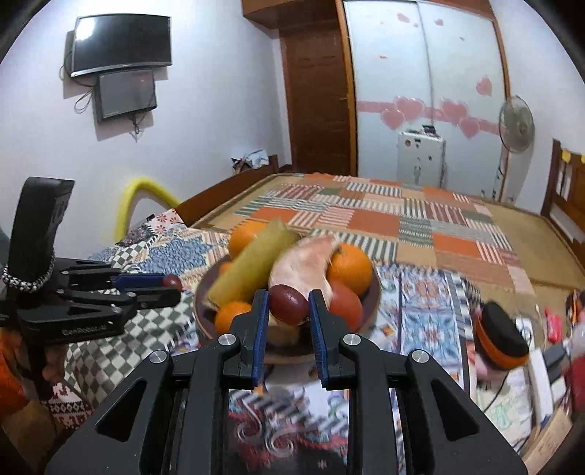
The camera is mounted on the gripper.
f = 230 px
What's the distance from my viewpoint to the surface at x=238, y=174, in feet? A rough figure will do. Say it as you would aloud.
Four feet
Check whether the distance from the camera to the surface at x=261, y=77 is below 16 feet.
Yep
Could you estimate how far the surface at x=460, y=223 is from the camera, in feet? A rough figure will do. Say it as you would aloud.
Two feet
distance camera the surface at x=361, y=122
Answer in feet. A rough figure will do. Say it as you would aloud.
Six feet
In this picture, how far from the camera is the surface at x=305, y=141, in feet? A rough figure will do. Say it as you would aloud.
Nine feet
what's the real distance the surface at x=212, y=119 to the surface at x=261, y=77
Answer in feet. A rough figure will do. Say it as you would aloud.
Three feet
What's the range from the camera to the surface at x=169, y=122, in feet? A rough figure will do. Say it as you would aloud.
Four feet
